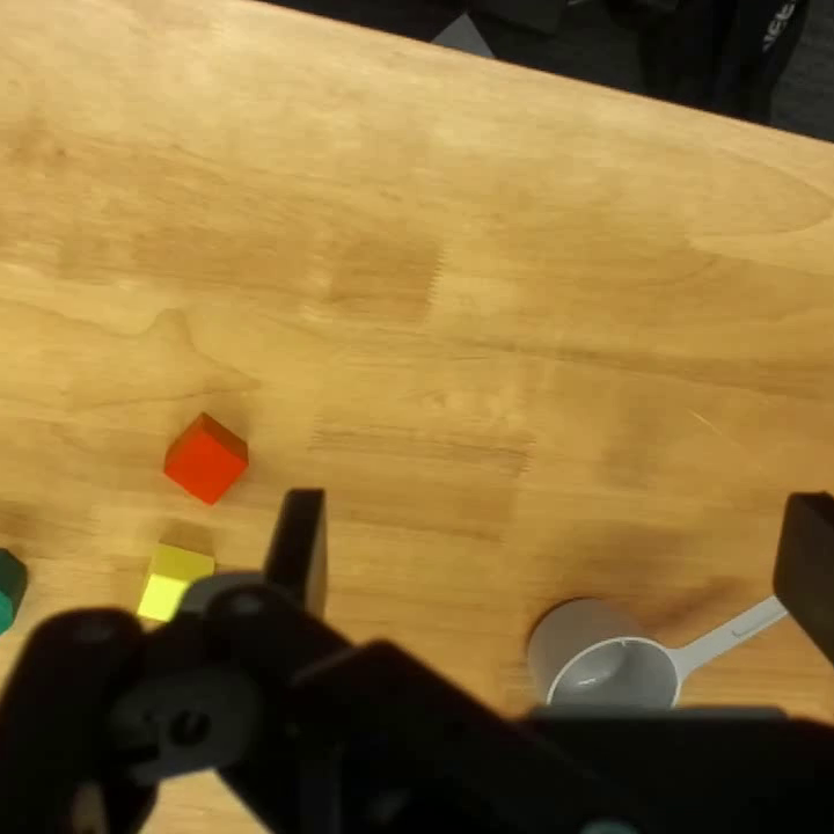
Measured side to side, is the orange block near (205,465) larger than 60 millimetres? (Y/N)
N
